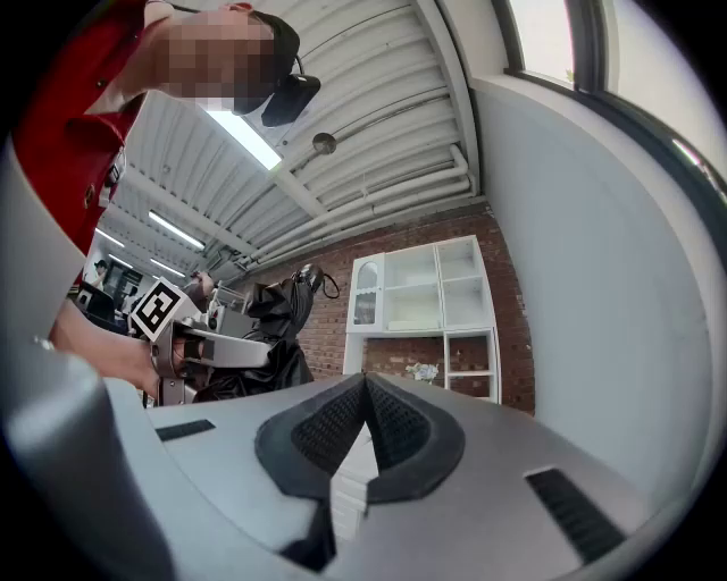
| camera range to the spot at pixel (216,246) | 328.1 cm |
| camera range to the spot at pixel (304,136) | 137.9 cm |
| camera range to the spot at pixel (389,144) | 147.1 cm |
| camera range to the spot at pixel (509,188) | 93.1 cm |
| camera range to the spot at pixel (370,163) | 167.7 cm |
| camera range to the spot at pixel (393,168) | 170.6 cm |
